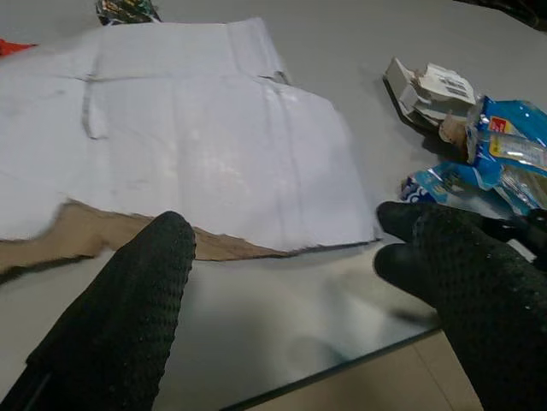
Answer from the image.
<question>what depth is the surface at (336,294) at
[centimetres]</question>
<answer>20.3</answer>
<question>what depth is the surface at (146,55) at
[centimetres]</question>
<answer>20.1</answer>
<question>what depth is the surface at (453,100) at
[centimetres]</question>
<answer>36.0</answer>
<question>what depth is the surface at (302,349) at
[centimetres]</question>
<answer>17.5</answer>
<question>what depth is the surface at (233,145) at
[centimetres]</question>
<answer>18.7</answer>
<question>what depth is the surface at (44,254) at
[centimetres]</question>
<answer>16.3</answer>
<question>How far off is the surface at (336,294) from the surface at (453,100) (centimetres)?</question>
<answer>26.9</answer>
